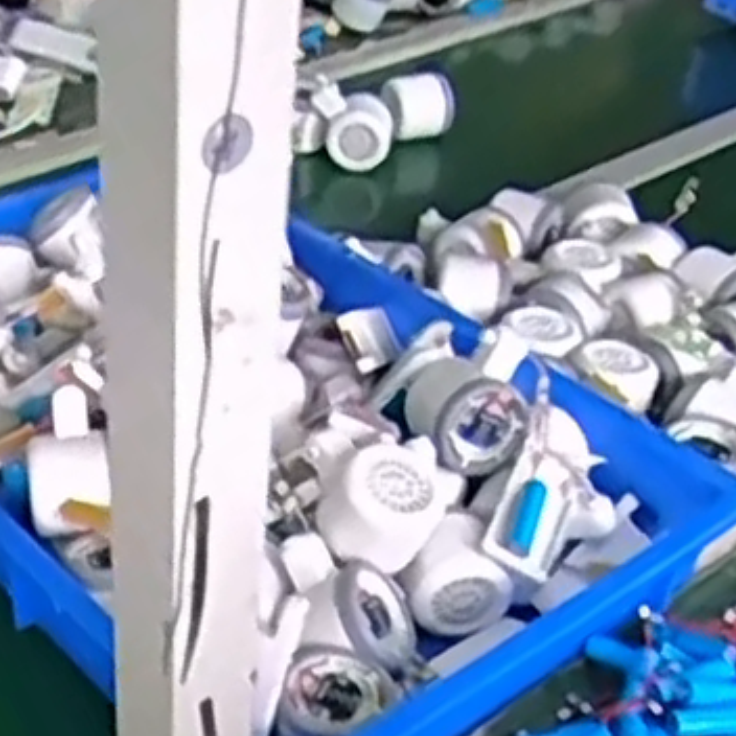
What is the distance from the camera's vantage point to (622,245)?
1.081 metres

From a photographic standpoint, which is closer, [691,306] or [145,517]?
[145,517]

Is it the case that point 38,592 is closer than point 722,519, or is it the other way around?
point 38,592

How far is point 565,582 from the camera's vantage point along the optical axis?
753 millimetres

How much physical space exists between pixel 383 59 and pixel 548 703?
0.957 m

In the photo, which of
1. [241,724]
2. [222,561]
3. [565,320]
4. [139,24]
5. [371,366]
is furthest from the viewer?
[565,320]

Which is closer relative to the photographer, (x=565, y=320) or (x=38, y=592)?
(x=38, y=592)

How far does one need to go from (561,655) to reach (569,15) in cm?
127.1

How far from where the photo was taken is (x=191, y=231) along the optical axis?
353 millimetres

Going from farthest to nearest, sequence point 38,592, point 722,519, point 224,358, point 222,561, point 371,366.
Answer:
point 371,366 > point 722,519 > point 38,592 > point 222,561 > point 224,358

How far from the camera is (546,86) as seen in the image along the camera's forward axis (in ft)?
6.029

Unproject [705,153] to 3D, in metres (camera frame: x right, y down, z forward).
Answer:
(0.280, -0.177, 1.137)

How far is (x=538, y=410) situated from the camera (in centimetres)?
76.9

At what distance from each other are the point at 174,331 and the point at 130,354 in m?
0.033

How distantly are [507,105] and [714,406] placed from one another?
0.968 meters

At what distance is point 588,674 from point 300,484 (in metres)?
0.192

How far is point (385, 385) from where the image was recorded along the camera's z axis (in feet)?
2.705

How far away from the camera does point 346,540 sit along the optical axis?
0.707 metres

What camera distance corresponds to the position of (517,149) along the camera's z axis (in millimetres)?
1835

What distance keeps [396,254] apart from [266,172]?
2.107ft

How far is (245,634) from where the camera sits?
477 millimetres

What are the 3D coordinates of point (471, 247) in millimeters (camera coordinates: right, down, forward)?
(80, -94, 1047)

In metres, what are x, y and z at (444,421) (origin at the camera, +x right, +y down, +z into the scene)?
(0.044, 0.032, 0.768)
